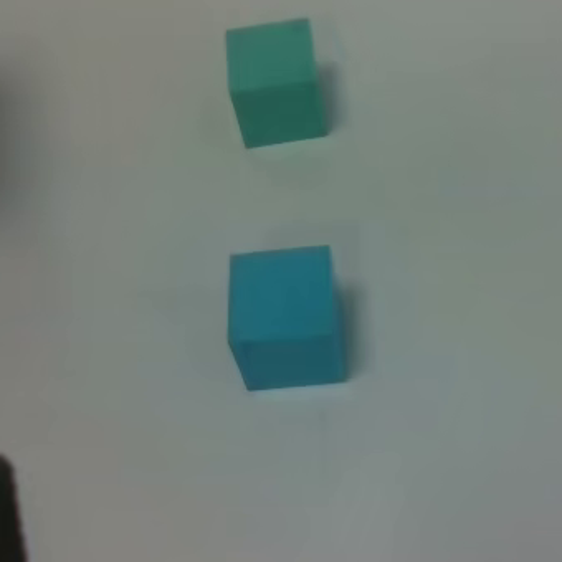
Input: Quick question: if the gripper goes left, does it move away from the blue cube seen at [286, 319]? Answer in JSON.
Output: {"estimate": false}
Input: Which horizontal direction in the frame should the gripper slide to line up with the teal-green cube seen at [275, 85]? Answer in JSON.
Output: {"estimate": "left"}
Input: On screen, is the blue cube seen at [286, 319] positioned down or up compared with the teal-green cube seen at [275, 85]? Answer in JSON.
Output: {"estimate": "down"}
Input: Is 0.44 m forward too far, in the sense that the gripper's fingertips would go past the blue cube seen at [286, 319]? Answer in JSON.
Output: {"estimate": true}
